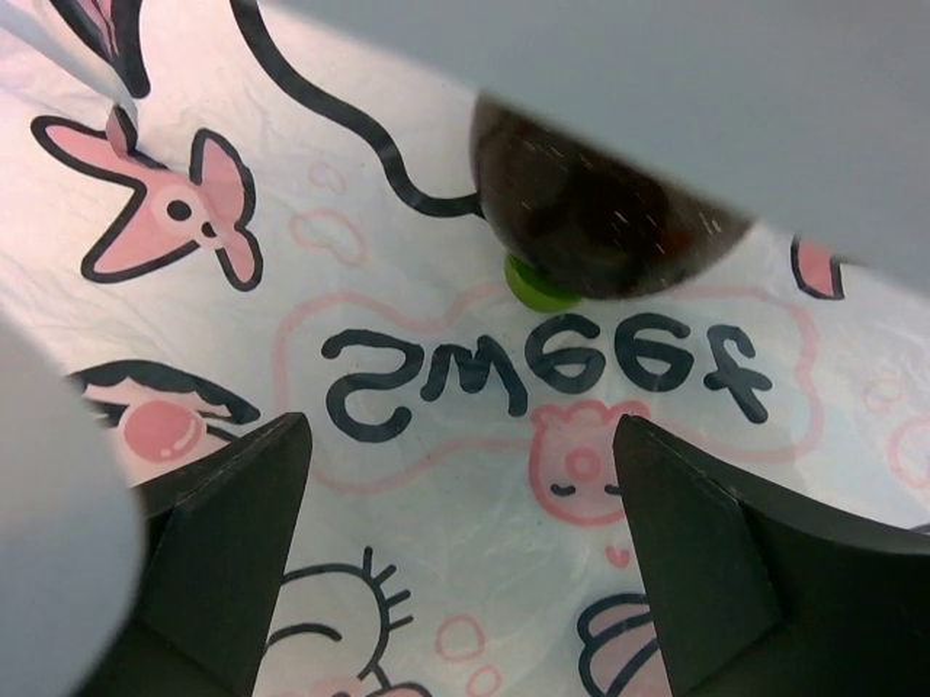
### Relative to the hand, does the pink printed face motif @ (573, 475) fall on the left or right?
right

